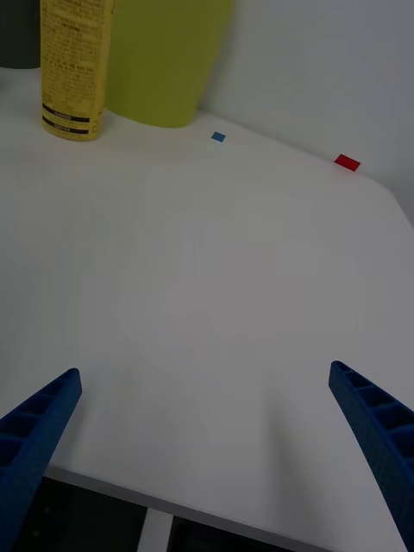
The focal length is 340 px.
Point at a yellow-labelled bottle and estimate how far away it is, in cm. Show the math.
Pixel: (78, 69)
Endpoints: (41, 70), (107, 70)
Apparent span = 107 - 41 = 66 px
Real span ≈ 6.3 cm
Distance from the camera = focal length × real span / apparent span = 340 × 6.3 / 66 = 32.5 cm
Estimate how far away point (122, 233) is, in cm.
28.8
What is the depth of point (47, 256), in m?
0.243
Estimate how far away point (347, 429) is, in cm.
21.7
